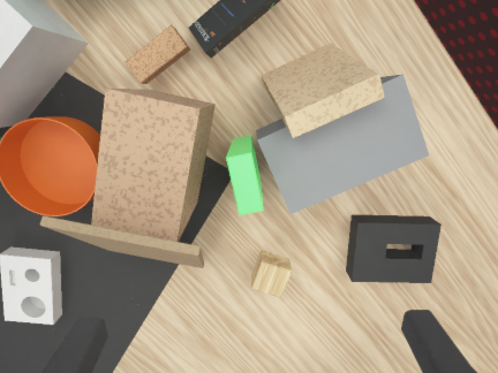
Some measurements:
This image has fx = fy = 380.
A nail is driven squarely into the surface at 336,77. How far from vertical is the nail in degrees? 71
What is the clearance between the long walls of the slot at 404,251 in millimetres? 15
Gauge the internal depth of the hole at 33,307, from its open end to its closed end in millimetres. 17
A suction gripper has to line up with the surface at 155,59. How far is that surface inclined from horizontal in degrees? 0
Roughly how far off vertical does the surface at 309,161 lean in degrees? 90
